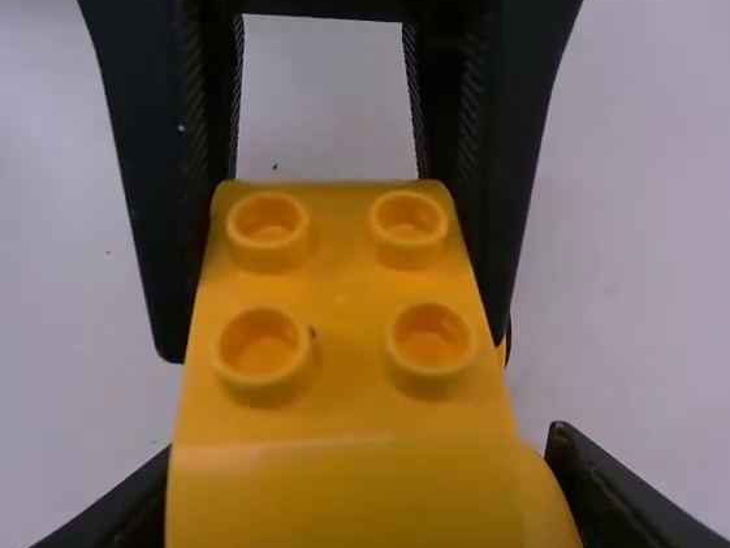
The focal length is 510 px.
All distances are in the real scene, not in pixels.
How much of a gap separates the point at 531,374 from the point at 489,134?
0.077 metres

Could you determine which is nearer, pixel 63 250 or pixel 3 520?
pixel 3 520

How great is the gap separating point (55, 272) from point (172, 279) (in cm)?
9.9

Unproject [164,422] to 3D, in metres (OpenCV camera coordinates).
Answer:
(-0.044, 0.033, 0.113)

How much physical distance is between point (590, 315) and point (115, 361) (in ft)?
0.391

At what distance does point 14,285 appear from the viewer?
13.6 centimetres

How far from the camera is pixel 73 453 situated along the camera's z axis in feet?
0.358

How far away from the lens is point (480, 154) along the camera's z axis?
0.062 meters

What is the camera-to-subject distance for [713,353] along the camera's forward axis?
0.125 m

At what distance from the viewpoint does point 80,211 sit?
6.05 inches

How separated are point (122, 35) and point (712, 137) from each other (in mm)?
201

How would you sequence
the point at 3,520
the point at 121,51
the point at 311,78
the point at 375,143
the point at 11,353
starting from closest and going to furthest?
the point at 121,51, the point at 3,520, the point at 11,353, the point at 375,143, the point at 311,78

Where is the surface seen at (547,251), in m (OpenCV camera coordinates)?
(0.052, -0.006, 0.146)

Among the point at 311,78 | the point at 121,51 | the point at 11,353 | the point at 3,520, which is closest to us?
the point at 121,51

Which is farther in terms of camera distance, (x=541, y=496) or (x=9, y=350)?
(x=9, y=350)

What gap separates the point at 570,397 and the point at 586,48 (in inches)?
6.76

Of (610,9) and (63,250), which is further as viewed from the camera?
(610,9)

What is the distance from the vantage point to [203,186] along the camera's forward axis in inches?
2.41

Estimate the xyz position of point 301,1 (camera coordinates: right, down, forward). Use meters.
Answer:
(-0.014, -0.059, 0.110)

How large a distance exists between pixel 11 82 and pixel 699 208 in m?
0.251

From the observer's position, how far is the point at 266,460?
0.050 meters

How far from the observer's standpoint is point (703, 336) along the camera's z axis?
0.420 ft

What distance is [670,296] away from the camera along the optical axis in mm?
136
